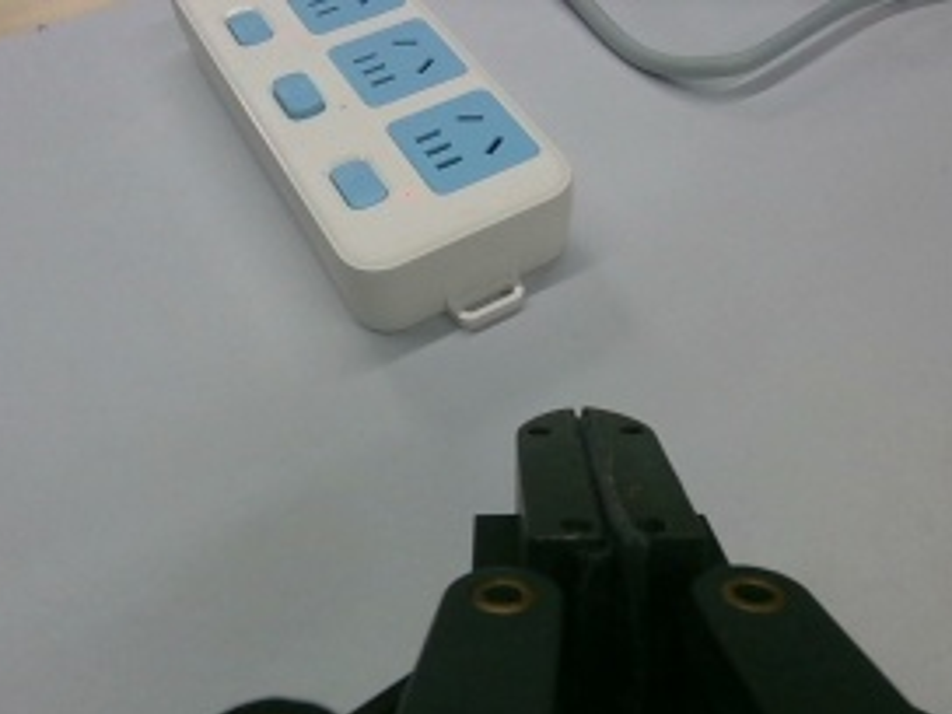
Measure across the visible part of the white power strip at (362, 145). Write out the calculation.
True span ≈ 7.1 cm
Edge pixels: (283, 194), (480, 73)
Span in pixels = sqrt((480 - 283)^2 + (194 - 73)^2) = 231 px
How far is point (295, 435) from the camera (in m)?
0.203
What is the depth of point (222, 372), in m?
0.213
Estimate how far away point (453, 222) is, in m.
0.202
